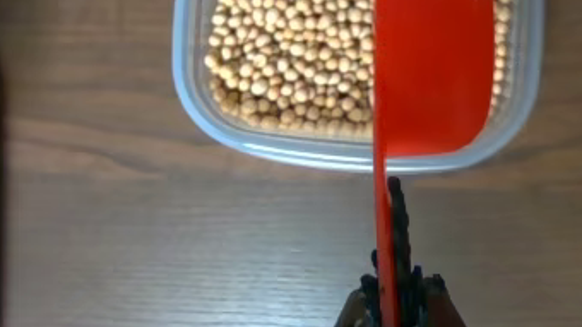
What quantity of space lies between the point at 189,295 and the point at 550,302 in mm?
205

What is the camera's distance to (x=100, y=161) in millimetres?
344

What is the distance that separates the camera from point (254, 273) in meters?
0.330

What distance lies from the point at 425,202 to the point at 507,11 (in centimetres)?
11.7

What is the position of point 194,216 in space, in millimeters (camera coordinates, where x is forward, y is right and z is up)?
(335, -54, -30)

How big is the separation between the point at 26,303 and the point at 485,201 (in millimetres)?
276

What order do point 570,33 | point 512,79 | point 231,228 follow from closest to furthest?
point 512,79 → point 570,33 → point 231,228

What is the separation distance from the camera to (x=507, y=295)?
0.299 m

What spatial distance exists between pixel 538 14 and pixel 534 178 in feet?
0.346

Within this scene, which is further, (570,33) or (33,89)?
(33,89)

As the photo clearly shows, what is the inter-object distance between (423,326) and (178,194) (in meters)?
0.272

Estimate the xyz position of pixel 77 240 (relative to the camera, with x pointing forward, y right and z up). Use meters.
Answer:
(0.351, -0.122, -0.044)

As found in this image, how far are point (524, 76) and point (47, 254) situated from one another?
28.9 centimetres

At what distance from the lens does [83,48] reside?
34.1 cm

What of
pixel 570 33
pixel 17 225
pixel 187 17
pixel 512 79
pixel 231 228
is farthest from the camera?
pixel 17 225

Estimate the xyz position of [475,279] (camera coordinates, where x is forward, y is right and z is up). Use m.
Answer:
(0.303, 0.103, -0.065)

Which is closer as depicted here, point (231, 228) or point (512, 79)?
point (512, 79)

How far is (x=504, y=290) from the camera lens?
0.300 m

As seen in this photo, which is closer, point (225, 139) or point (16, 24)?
point (225, 139)

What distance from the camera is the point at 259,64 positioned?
26.3cm

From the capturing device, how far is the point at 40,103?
349 mm

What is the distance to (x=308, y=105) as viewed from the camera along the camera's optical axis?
0.865 feet

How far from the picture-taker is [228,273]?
0.333 m
